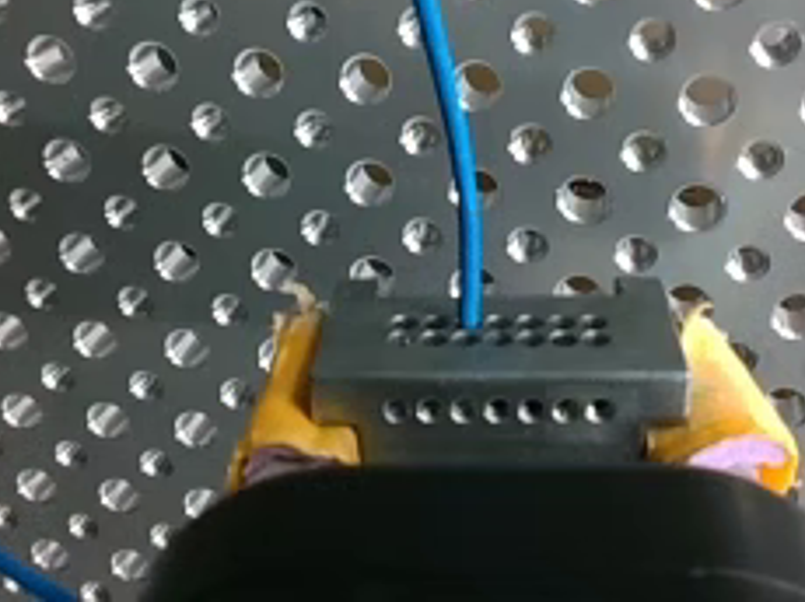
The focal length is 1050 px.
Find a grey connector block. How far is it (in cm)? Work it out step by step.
Pixel: (540, 390)
Edge pixels: (313, 371), (684, 371)
Span in pixels = 684 - 313 = 371 px
True span ~ 4.2 cm
Depth = focal length * true span / span in pixels = 1050 * 4.2 / 371 = 11.9 cm
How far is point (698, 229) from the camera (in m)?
0.191
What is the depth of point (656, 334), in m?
0.122
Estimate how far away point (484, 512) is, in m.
0.077
